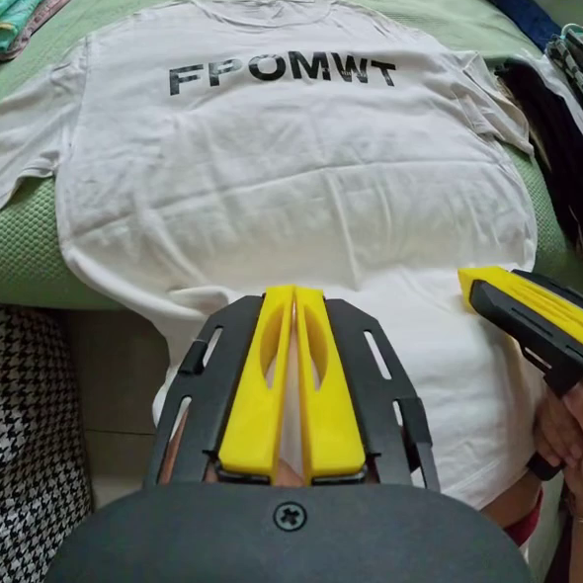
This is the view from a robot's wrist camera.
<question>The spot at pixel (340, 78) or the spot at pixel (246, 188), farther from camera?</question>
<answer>the spot at pixel (340, 78)</answer>
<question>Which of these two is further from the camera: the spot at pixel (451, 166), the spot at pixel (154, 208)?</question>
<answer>the spot at pixel (451, 166)</answer>
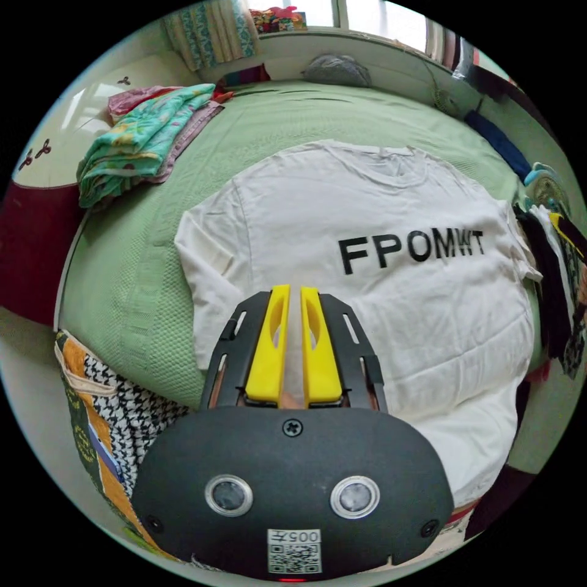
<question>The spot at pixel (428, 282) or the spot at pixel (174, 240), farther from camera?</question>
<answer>the spot at pixel (174, 240)</answer>
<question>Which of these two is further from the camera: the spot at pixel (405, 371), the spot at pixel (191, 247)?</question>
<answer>the spot at pixel (191, 247)</answer>
